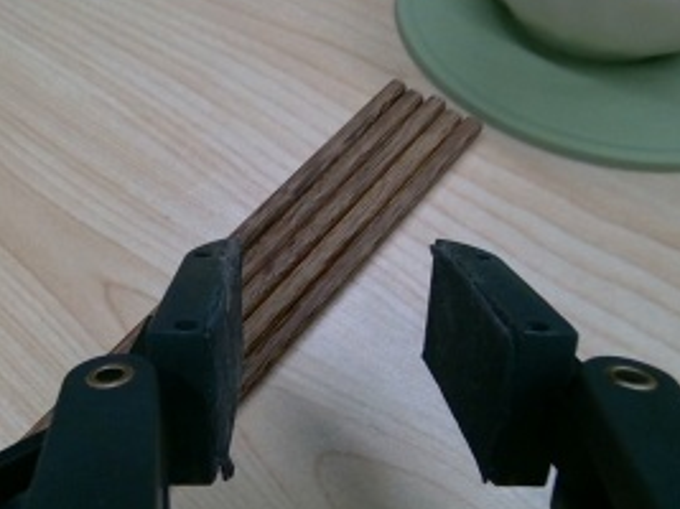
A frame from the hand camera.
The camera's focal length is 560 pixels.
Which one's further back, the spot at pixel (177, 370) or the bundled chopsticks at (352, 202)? the bundled chopsticks at (352, 202)
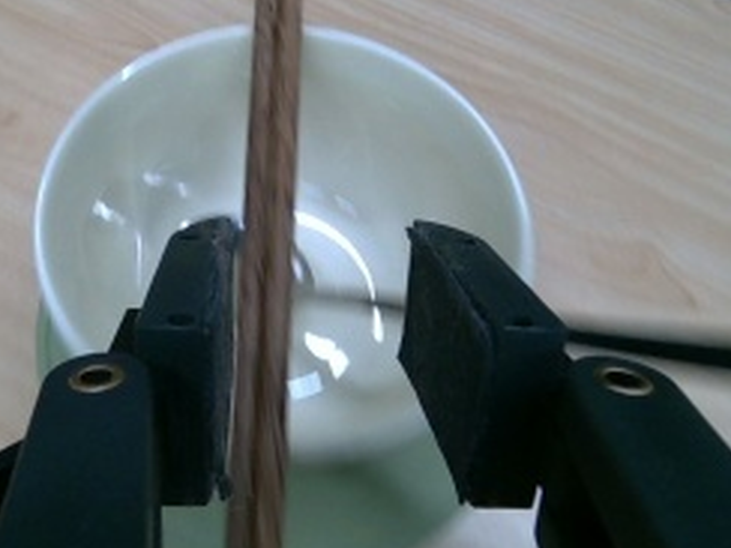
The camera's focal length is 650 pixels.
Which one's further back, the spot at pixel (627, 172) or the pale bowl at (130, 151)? the spot at pixel (627, 172)
